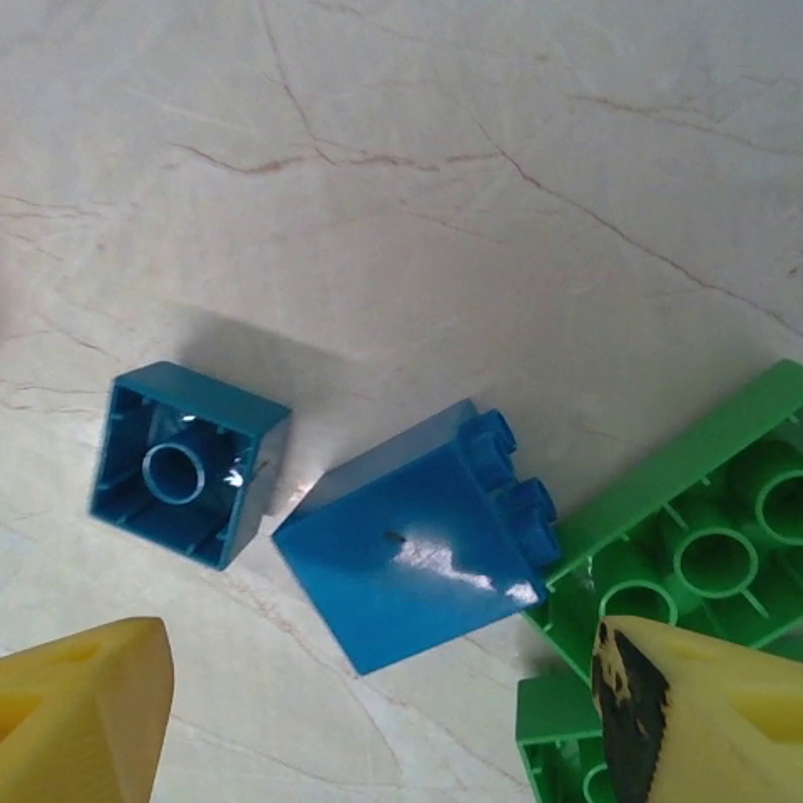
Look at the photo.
Query: If you stuck a marker halfway between the square blue four-stud lego at [194, 444] and the blue brick at [417, 544], which side of the marker would the square blue four-stud lego at [194, 444] be on, left or right?
Result: left
Query: Which direction should the blue brick at [417, 544] be nudged, left or right, to bring it sideways toward the square blue four-stud lego at [194, 444] in the picture?
Result: left
